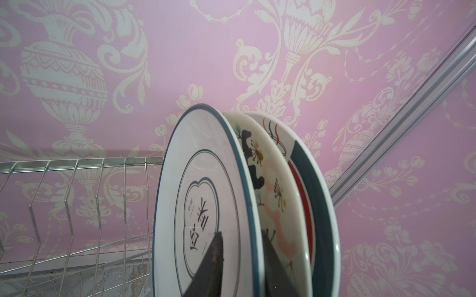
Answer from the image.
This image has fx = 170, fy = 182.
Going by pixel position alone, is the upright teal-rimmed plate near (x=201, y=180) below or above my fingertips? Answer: above
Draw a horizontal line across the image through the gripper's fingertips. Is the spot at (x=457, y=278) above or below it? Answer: below
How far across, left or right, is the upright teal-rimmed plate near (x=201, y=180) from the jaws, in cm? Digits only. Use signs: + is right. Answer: -3.6
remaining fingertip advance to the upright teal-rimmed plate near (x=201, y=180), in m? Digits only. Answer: 0.071
